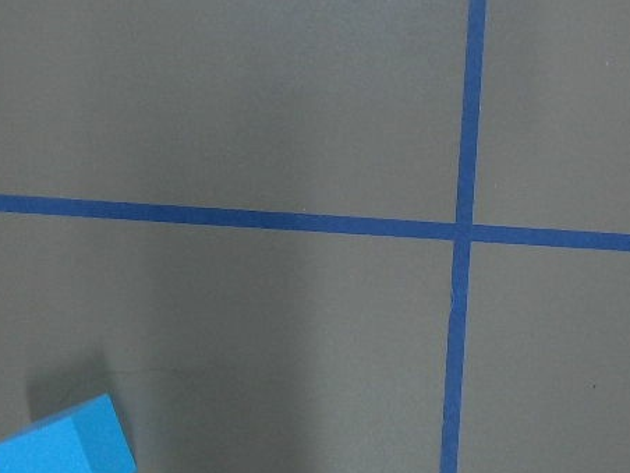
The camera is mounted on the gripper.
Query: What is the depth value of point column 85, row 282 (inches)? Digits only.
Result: 15.3
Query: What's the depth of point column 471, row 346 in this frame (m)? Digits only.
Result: 0.373
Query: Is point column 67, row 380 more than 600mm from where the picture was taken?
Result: Nope
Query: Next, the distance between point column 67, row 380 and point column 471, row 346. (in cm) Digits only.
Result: 23.8
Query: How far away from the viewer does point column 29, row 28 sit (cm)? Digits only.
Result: 38.8
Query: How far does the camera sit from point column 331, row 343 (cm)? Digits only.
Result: 37.9
